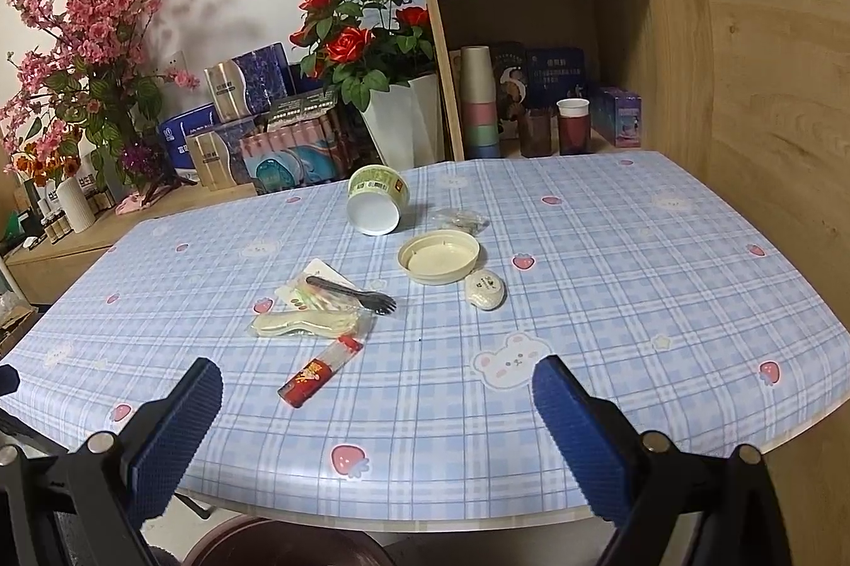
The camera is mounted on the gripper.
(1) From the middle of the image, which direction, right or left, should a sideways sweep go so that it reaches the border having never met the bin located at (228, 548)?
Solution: right
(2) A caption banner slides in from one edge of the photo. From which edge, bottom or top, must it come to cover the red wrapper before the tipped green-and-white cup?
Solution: bottom
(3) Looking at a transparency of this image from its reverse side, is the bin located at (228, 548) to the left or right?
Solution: right
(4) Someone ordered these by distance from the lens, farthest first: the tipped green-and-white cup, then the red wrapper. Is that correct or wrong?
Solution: correct
